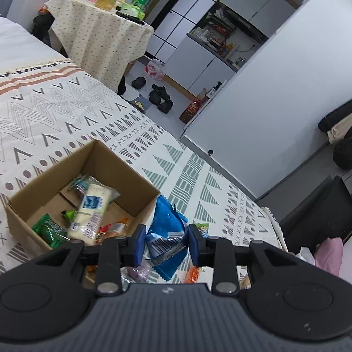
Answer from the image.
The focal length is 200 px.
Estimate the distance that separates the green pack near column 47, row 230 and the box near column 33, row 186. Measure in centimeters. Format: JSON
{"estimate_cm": 7}
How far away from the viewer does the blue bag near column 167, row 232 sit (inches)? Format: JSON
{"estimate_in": 5}
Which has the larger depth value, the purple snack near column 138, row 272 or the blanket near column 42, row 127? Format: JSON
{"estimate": "blanket"}
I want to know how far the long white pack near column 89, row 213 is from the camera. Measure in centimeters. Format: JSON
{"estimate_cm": 27}
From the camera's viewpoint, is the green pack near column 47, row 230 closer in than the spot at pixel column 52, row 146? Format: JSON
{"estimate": true}
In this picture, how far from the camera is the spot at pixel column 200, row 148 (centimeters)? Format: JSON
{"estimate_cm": 173}
